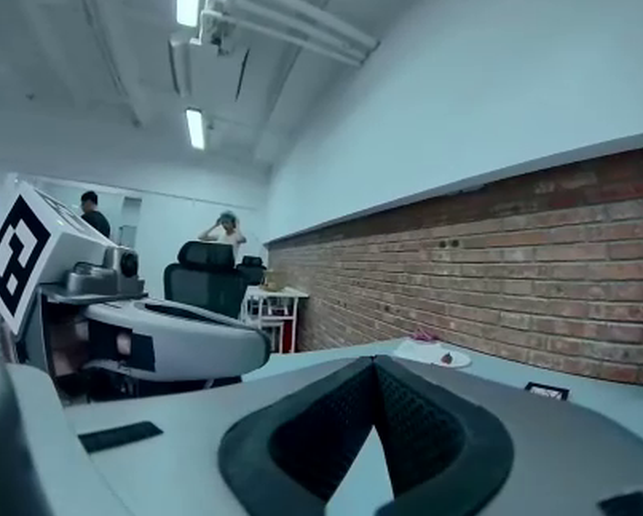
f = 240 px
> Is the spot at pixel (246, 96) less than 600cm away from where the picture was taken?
Yes
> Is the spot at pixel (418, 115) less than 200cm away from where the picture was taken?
Yes
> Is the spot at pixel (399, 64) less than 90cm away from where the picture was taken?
No
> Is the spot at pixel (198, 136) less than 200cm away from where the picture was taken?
No
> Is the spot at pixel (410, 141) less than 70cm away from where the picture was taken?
No
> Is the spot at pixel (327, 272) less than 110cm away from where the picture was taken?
No
